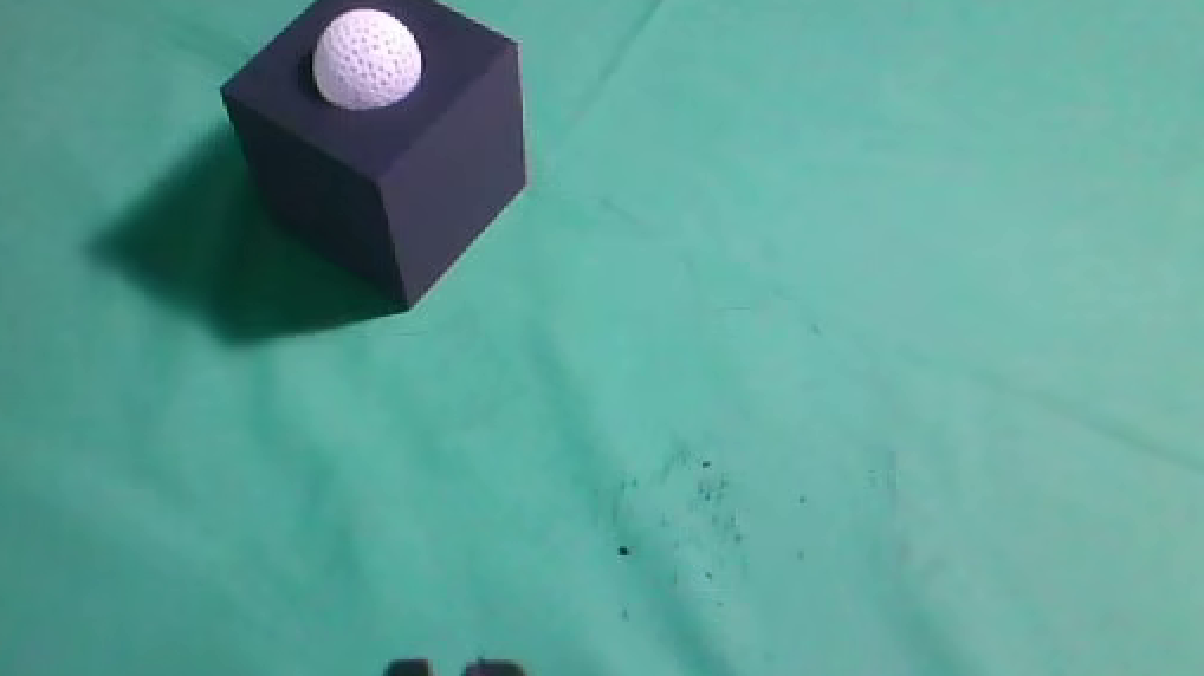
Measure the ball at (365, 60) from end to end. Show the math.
Actual span: about 3.9 cm
Edge pixels: (313, 60), (422, 60)
Span in pixels = 422 - 313 = 109 px
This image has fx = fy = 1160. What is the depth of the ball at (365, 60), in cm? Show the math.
Depth = focal length * actual span / span in pixels = 1160 * 3.9 / 109 = 41.5 cm
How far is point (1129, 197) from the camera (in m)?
0.463
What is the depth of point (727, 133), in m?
0.501
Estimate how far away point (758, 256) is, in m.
0.470
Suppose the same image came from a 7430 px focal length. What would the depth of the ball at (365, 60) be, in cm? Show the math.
Depth = focal length * actual span / span in pixels = 7430 * 3.9 / 109 = 265.8 cm
